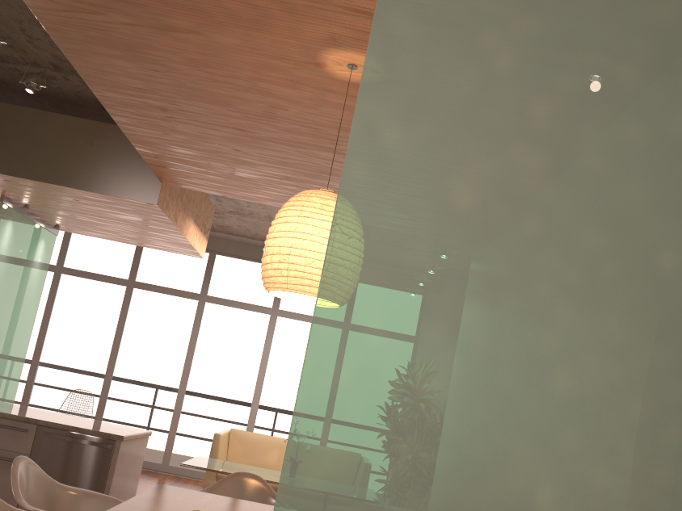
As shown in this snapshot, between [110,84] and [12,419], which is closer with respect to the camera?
[110,84]

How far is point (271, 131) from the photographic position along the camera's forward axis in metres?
4.07

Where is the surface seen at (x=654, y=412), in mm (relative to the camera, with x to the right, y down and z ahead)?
(82, 41, 183)

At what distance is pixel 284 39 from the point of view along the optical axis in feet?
9.91

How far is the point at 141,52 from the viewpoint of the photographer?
342cm

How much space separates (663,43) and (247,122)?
12.9 feet

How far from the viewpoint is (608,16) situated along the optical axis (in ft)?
0.67

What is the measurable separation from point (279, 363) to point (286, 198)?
4.83 m

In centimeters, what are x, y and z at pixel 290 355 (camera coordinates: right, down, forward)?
(-70, 139, 982)

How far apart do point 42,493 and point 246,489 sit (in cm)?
124

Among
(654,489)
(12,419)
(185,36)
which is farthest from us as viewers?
(12,419)

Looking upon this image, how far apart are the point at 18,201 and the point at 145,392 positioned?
12.6ft

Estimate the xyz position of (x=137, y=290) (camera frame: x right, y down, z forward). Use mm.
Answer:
(-2830, 489, 9961)

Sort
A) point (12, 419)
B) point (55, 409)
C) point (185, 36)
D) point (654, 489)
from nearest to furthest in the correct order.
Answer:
point (654, 489) → point (185, 36) → point (12, 419) → point (55, 409)

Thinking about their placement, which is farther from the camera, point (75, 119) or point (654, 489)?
point (75, 119)

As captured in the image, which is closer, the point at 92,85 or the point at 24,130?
the point at 92,85

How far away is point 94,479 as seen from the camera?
4.55 metres

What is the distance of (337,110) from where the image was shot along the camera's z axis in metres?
3.61

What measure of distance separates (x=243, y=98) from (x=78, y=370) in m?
7.16

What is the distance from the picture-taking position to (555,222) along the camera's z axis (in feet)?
0.63

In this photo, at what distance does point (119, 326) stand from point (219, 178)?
17.5ft

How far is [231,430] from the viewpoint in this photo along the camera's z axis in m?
8.43

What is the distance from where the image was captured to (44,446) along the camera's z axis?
15.0 feet
